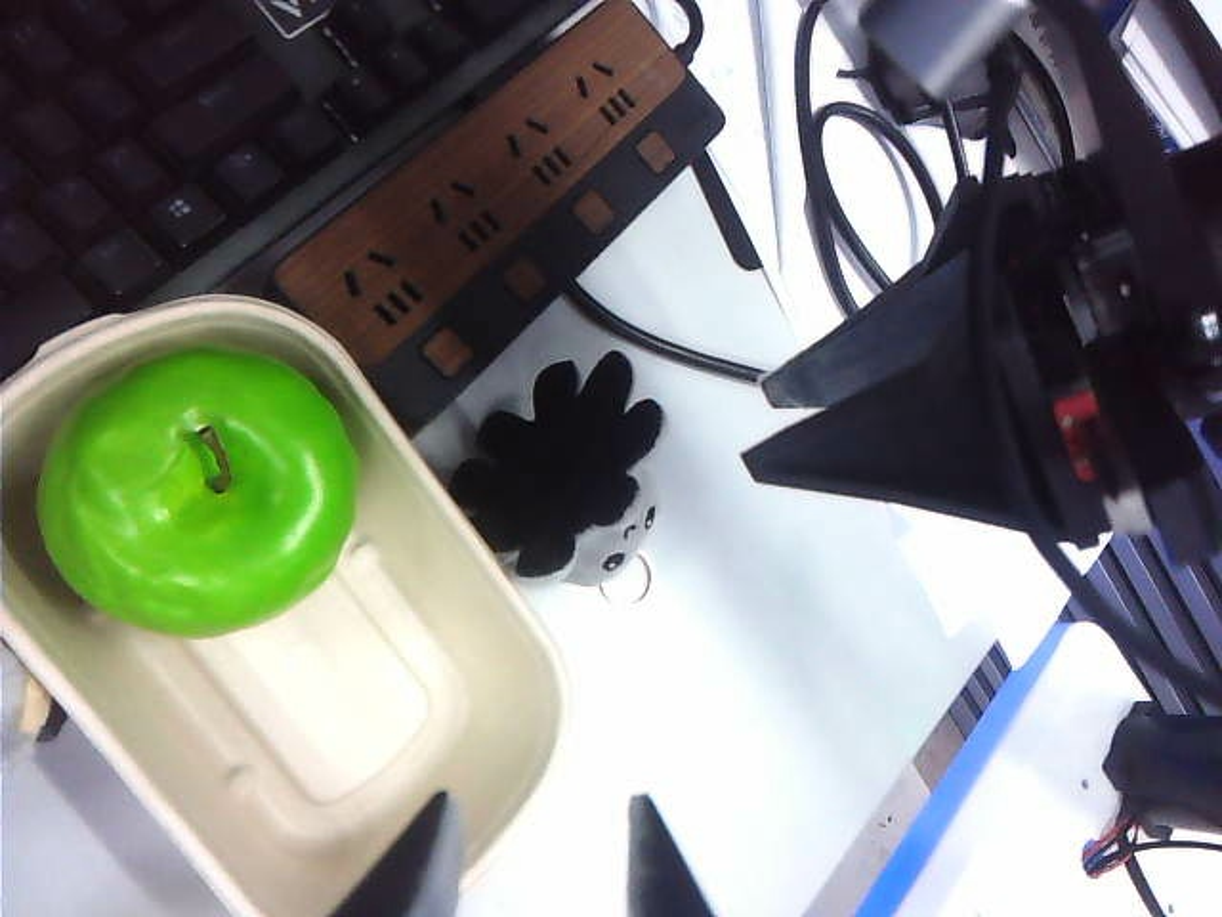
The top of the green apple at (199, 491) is 2.9 in above the table.
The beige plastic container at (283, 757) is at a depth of 11.0 in.
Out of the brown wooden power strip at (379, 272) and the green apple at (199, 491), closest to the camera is the green apple.
